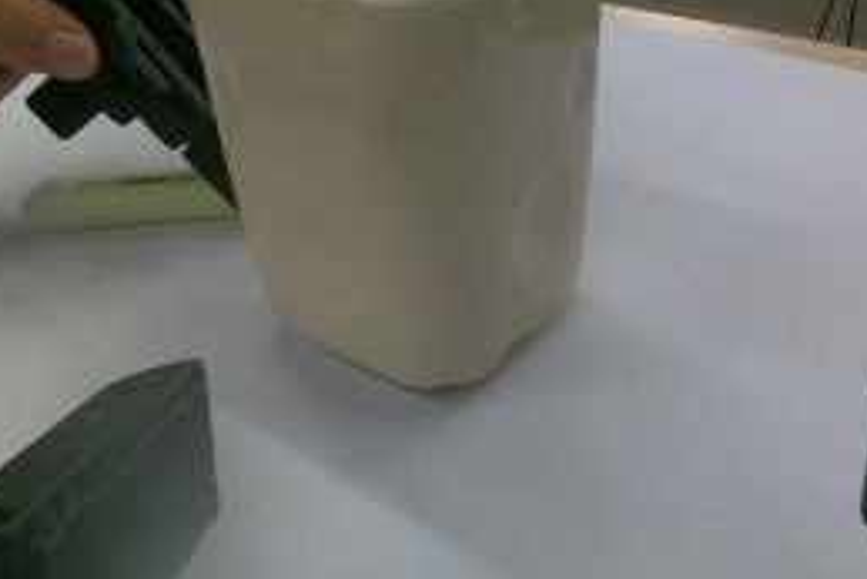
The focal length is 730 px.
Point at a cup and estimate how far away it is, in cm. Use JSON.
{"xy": [400, 51], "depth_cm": 13.9}
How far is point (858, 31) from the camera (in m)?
1.288
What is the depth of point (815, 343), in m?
0.218
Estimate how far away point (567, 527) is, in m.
0.171
